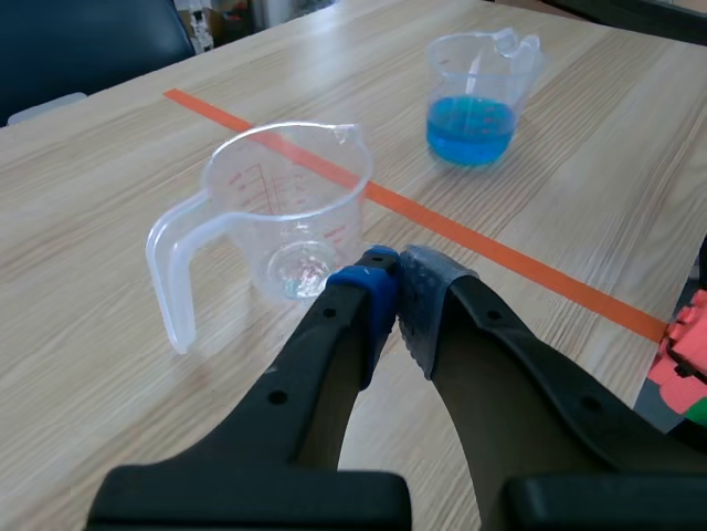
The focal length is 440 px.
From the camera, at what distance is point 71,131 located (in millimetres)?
438

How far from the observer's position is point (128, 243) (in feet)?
1.056

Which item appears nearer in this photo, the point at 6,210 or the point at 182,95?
the point at 6,210

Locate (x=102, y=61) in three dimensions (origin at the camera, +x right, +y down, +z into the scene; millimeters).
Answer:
(-354, -294, 596)

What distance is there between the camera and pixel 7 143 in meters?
0.423

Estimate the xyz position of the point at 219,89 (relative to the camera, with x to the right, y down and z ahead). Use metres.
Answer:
(-0.160, -0.214, 0.502)

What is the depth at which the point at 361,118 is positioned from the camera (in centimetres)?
45.3

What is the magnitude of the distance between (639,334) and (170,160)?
1.300 ft

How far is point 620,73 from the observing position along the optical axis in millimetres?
528

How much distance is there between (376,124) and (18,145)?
0.352 meters

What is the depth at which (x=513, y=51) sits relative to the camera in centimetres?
37.8

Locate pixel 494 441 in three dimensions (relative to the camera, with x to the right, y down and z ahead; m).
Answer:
(0.027, 0.033, 0.085)

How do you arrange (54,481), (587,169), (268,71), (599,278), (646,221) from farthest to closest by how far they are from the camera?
(268,71)
(587,169)
(646,221)
(599,278)
(54,481)

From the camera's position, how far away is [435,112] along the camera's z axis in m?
0.363

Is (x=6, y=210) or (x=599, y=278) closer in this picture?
(x=599, y=278)

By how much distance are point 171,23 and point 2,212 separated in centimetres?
41.5

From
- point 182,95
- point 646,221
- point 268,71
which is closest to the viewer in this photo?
point 646,221

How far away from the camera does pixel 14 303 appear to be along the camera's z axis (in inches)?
11.16

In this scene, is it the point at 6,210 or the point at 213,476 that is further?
the point at 6,210

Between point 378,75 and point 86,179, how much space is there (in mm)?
340

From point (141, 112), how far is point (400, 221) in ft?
1.064

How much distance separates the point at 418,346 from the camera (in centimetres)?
12.1

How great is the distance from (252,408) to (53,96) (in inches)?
27.68
